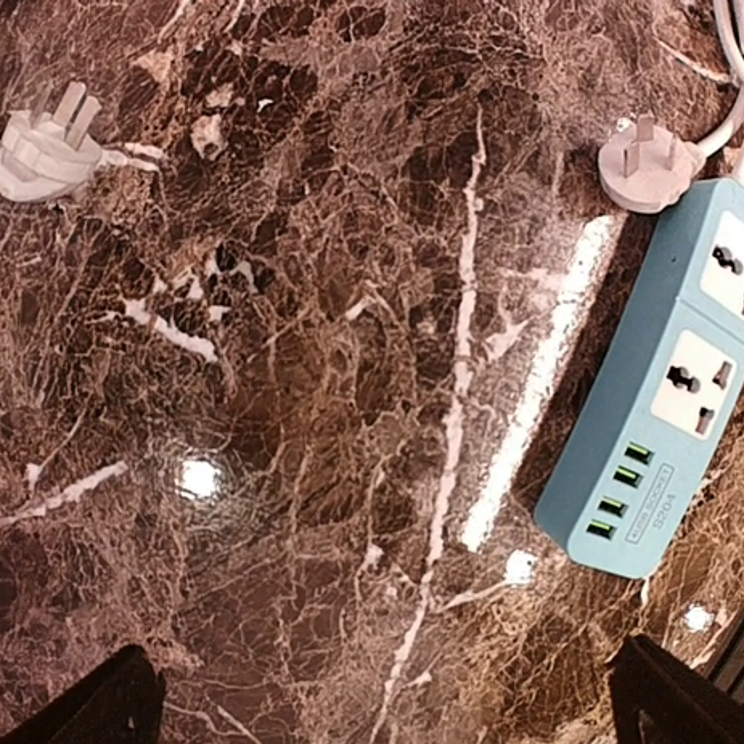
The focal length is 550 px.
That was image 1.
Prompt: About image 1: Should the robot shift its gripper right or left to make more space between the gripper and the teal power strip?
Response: left

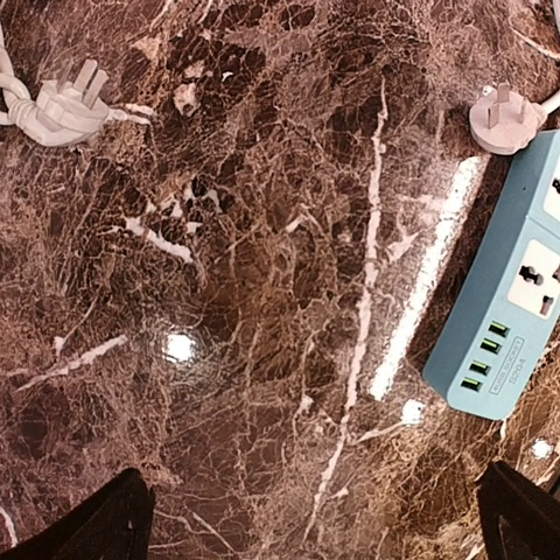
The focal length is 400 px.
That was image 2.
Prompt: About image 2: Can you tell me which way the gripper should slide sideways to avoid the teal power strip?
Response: left

